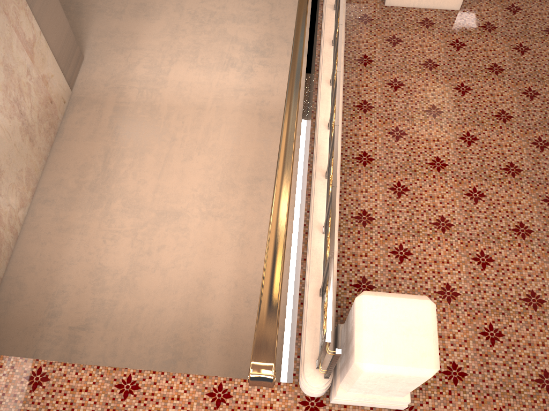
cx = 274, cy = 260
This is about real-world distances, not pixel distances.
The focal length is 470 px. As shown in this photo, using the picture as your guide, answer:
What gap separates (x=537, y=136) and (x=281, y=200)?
91.4 inches

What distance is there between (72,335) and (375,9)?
5.15 metres

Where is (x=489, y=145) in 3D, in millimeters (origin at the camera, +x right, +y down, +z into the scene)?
(1700, -907, 3740)

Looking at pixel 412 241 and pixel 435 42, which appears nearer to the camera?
pixel 412 241

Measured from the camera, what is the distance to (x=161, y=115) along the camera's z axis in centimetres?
775

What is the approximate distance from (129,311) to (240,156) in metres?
2.93

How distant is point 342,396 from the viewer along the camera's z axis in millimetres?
2675

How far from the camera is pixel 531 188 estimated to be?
3.56 m

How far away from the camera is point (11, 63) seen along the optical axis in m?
6.27

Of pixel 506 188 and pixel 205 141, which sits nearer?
pixel 506 188

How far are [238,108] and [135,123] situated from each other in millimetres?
1692

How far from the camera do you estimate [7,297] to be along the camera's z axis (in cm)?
634

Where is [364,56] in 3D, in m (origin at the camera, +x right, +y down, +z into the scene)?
(0.79, -1.80, 4.17)

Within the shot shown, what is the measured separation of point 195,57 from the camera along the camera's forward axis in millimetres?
8347

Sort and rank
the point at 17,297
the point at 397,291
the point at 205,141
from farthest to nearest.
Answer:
1. the point at 205,141
2. the point at 17,297
3. the point at 397,291

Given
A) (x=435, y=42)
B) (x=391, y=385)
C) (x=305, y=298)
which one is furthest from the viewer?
(x=435, y=42)

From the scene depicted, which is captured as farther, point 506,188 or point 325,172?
point 506,188

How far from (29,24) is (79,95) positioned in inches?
57.4

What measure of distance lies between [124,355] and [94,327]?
0.58 meters

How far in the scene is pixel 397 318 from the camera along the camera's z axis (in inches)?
88.7

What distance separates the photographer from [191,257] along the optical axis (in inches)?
260

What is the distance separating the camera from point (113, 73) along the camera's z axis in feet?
26.8

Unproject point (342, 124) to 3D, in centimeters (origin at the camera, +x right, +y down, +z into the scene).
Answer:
(55, -110, 383)
